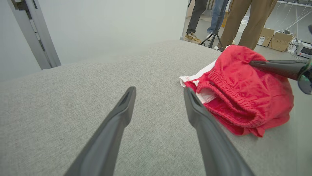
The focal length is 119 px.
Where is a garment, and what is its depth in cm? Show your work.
Position in the image: (240, 97)
Endpoints: (214, 62), (279, 125)
Span in pixels = √((279 - 214)² + (125 - 62)²) = 91 px
Physical span ≈ 14.6 cm
Depth = focal length · physical span / span in pixels = 119 · 14.6 / 91 = 19.1 cm
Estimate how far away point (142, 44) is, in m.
0.818
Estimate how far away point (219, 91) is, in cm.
19.4
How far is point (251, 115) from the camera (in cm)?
16.6
